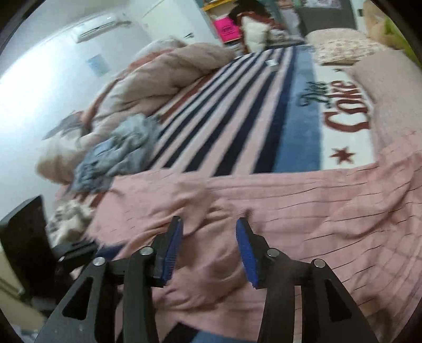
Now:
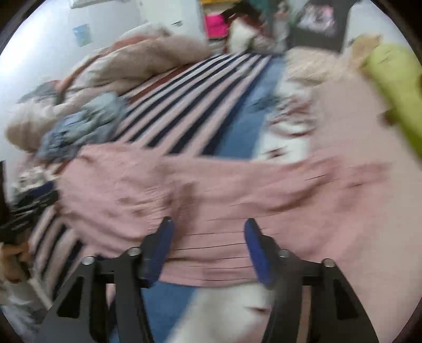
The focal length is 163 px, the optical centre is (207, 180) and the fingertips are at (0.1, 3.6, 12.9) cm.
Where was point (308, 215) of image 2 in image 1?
[395, 238]
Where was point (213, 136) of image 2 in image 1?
[266, 143]
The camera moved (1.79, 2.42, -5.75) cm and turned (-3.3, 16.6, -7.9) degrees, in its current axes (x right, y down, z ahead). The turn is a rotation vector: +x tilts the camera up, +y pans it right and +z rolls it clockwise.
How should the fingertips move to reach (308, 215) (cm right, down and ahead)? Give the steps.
In image 1: (395, 238)
Lens distortion: too large to triangulate
Depth ≈ 16.3 cm
Right of the camera ≈ 11.9 cm
Down from the camera ≈ 4.2 cm
Offset = (right, down, depth) − fingertips = (11.9, 4.2, 16.3) − (0.1, 3.6, 12.9) = (11.8, 0.6, 3.4) cm
Between the fingers? no
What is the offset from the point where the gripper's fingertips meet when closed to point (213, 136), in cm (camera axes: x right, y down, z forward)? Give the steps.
In image 1: (266, 143)
Lens distortion: small
Without the rotation = (266, 143) rotated by (3.3, -16.6, 7.9) degrees = (222, 141)
Shift in x = 222 − 213 = 9 px, too small to triangulate
Depth ≈ 32.6 cm
Right of the camera ≈ 1.2 cm
Down from the camera ≈ -9.0 cm
Offset = (right, down, depth) − fingertips = (1.2, -9.0, 32.6) − (0.1, 3.6, 12.9) = (1.1, -12.6, 19.7) cm
Between the fingers? no
